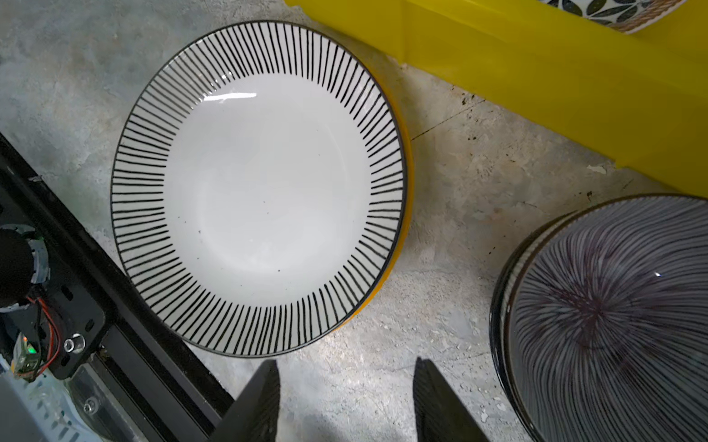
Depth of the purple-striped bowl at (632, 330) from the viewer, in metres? Roughly 0.161 m
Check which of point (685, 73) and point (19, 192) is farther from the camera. Point (19, 192)
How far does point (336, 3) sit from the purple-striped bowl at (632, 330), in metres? Roughly 0.239 m
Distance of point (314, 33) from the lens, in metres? Roughly 0.188 m
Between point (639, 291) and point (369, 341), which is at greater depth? Point (369, 341)
